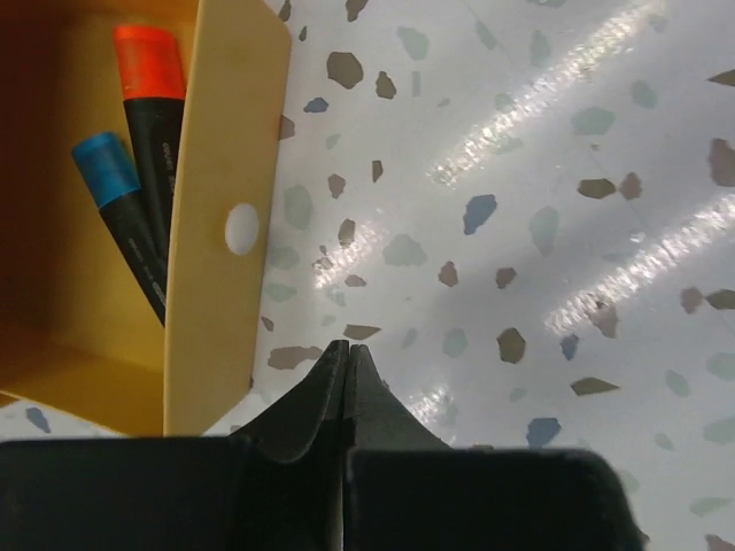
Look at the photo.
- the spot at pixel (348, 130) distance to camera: 205 mm
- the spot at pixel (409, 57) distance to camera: 194 mm
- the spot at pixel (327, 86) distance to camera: 205 mm
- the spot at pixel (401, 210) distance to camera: 204 mm
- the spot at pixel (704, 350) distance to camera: 179 mm
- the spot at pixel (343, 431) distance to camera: 79 mm
